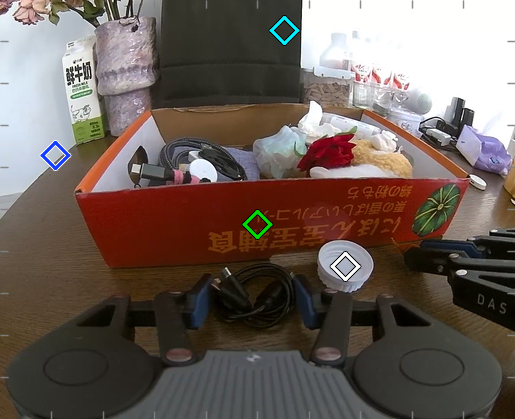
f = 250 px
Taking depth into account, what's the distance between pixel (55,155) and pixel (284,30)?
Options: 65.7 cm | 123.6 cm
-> 65.7 cm
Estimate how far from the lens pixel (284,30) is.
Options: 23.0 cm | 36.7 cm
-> 36.7 cm
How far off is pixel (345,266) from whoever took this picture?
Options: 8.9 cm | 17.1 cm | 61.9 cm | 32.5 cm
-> 17.1 cm
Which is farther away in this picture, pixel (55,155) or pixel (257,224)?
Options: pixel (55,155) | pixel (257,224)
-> pixel (55,155)
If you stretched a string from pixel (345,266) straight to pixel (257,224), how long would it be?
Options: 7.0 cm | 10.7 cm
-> 7.0 cm
